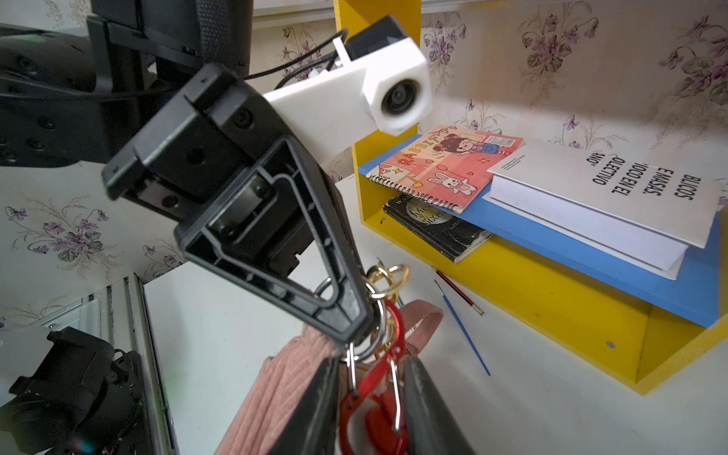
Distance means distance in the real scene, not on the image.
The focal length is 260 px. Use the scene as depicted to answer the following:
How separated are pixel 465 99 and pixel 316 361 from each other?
669mm

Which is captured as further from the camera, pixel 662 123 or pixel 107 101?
pixel 662 123

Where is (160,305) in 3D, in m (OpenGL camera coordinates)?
(-0.399, -0.143, -0.492)

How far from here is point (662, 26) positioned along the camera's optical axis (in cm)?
36.3

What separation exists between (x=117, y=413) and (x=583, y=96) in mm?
845

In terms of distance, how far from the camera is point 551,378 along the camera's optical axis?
13.24 inches

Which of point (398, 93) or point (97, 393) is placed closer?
point (398, 93)

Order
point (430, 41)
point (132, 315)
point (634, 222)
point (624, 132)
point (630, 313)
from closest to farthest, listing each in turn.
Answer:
point (634, 222) < point (630, 313) < point (624, 132) < point (132, 315) < point (430, 41)

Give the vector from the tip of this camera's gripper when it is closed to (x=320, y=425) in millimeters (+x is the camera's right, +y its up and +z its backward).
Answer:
(-13, 1, 28)

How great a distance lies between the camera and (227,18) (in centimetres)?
13.9

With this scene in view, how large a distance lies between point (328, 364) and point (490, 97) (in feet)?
2.125

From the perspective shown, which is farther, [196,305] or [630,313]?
[196,305]

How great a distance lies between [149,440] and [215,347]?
11.9 cm

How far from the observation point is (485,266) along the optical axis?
471 millimetres

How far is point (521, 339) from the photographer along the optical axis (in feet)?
1.238

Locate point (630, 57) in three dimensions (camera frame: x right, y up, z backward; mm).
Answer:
(413, 247, -397)

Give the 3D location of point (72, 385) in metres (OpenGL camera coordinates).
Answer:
(-0.313, -0.158, -0.270)

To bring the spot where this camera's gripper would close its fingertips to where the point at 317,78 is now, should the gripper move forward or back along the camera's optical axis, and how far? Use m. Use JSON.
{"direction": "forward", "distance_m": 0.027}

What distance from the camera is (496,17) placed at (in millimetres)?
506

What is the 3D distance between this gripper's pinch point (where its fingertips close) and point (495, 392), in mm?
327

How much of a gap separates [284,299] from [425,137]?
554 millimetres

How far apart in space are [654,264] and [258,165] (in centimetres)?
39.9

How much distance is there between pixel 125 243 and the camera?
0.538 metres

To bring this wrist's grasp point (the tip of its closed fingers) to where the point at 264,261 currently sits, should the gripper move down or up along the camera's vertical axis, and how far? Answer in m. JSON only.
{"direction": "up", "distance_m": 0.034}

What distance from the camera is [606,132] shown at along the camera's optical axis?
0.452 meters

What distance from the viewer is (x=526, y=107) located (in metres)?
0.530

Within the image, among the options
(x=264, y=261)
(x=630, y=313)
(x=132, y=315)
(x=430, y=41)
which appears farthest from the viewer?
(x=430, y=41)
